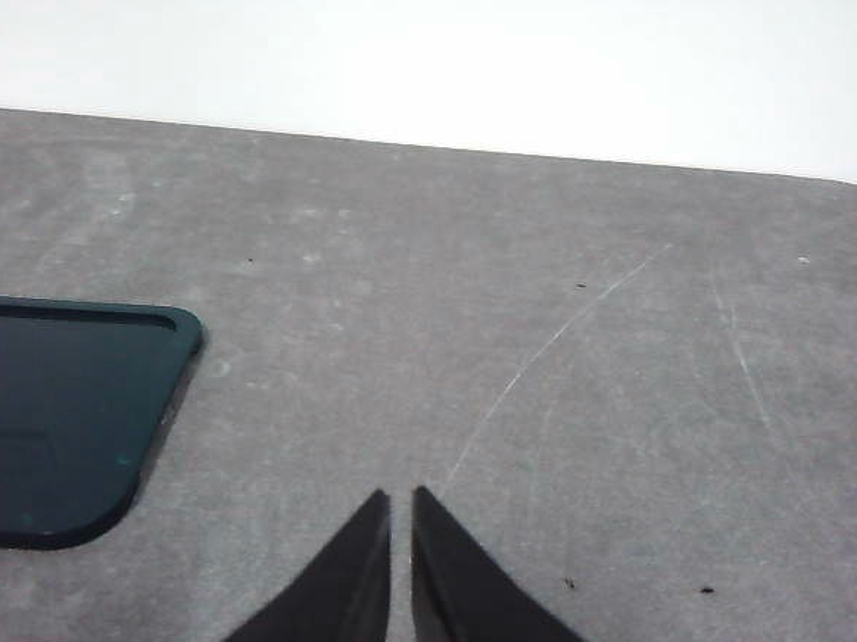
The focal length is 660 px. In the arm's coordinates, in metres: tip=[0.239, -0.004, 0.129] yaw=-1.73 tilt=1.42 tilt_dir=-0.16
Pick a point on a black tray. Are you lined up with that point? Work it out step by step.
Black tray: pixel (33, 427)
Spot straight below the gripper: below the image
Error right in the image ≈ -0.157 m
Error up in the image ≈ 0.146 m
Image right, in the arm's axes = (cos(yaw), sin(yaw)) = (cos(-1.73), sin(-1.73)) = (-0.159, -0.987)
Image up, in the arm's axes = (-sin(yaw), cos(yaw)) = (0.987, -0.159)
Move = error right · image right + error up · image up = -0.157 · (-0.159, -0.987) + 0.146 · (0.987, -0.159) = (0.169, 0.132) m
Goal = tip + move = (0.239, -0.004) + (0.169, 0.132) = (0.408, 0.128) m
Length of the move = √(0.169² + 0.132²) = 0.214 m
Lined up (within 0.02 m)? 0.214 ≥ 0.02, so no
